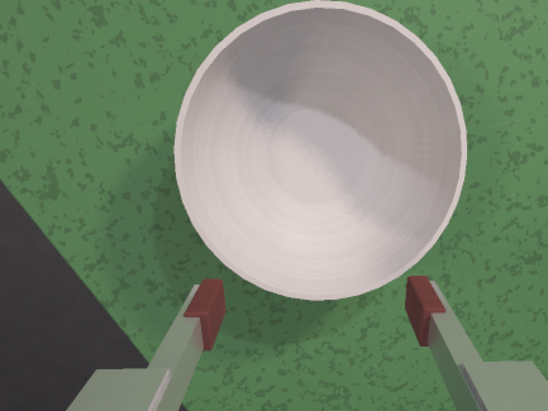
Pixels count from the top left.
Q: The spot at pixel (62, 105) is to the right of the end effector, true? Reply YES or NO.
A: NO.
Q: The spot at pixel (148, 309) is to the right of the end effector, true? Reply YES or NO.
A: NO.
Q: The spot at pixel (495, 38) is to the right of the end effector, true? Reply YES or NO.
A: YES.
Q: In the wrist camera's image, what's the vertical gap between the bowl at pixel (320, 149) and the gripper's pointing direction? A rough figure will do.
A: Up: 3 centimetres.
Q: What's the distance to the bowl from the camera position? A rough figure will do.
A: 26 centimetres.
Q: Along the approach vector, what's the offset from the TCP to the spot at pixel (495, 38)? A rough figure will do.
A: 15 centimetres.
